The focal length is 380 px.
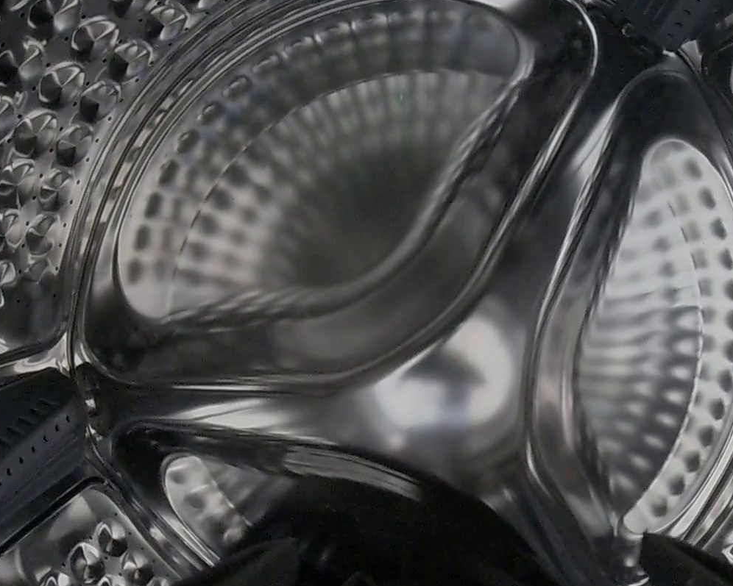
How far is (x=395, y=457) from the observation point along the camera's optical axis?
0.630 feet

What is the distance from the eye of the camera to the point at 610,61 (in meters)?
0.18

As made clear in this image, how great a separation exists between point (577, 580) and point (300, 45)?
1.362 feet

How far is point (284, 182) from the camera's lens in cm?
23.9

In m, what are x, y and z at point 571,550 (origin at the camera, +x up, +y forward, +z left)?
(-0.175, 0.196, -0.133)

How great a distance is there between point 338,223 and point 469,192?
76 mm

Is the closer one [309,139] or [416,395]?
[416,395]

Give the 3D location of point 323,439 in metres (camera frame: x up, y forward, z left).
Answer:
(-0.078, 0.199, 0.025)

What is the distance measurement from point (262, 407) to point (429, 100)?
20.2 cm

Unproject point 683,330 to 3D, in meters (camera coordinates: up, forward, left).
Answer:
(-0.020, 0.201, -0.211)

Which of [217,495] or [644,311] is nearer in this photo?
[644,311]

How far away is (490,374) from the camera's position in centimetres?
17.9

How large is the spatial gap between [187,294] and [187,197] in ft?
0.21

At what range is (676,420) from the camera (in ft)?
0.67

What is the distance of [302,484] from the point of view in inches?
9.00

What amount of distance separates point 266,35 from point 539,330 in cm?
24.3

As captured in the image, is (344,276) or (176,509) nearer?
(344,276)

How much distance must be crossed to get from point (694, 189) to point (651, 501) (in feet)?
0.77

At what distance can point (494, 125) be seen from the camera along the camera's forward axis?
7.78 inches

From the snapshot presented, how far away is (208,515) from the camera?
0.26m

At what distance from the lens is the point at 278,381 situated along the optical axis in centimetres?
20.4
